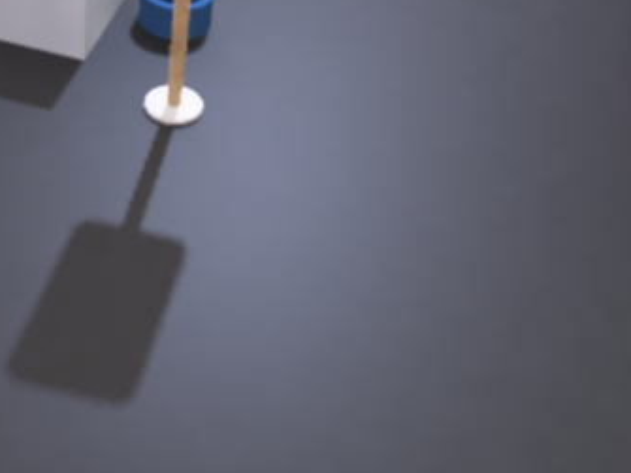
Is the point at (420, 8) farther from the camera than the point at (177, 12), or is it the other way around?
Answer: point at (420, 8)
Is the point at (89, 12) farther from the camera than the point at (469, 42), or is it the other way around?
Answer: point at (469, 42)
If you stretched a string from the point at (469, 42) straight to the point at (368, 93), how long would it be in centimetres?
Answer: 22
Less than 100cm between the lens and the point at (157, 17)? Reply YES or NO.
Answer: NO
